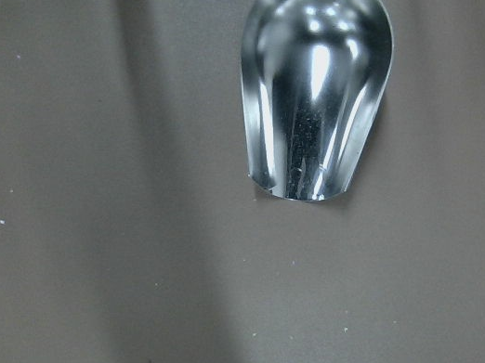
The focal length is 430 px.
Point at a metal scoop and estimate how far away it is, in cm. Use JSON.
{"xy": [318, 43], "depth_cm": 28.8}
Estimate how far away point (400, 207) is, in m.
0.318
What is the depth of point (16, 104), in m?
0.309
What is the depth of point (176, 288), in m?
0.318
